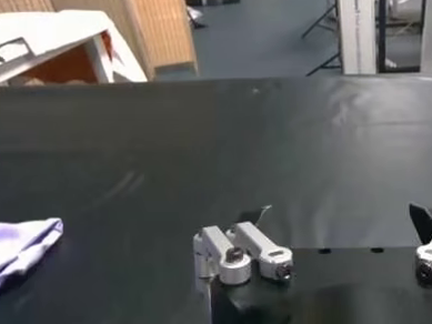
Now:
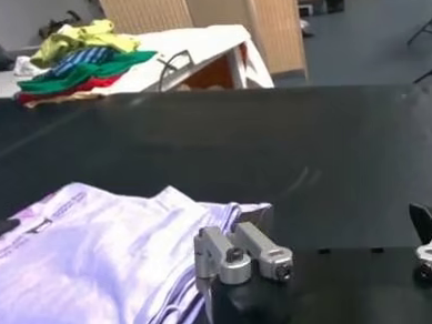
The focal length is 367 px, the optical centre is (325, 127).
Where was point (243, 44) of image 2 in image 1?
[106, 33]
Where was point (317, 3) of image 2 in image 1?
out of view
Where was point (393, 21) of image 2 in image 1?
[289, 15]
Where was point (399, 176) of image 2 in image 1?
[227, 176]
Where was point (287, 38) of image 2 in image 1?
[172, 28]
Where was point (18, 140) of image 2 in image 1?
out of view
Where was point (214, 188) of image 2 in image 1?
[11, 202]
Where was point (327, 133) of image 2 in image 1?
[164, 132]
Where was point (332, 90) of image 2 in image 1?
[182, 85]
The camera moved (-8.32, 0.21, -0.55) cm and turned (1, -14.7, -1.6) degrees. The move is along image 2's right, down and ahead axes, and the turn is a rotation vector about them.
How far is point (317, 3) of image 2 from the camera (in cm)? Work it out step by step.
Match in image 1: out of view, so can't triangulate
Estimated depth ≈ 515.9 cm
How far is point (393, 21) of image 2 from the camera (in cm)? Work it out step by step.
Match in image 1: (289, 15)
Lens distortion: small
Corrected for the turn = (289, 15) rotated by (-1, 14.7, 1.6) degrees = (387, 21)
Shift in x = 387 − 393 = -6 px, too small to triangulate
Estimated depth ≈ 403.1 cm
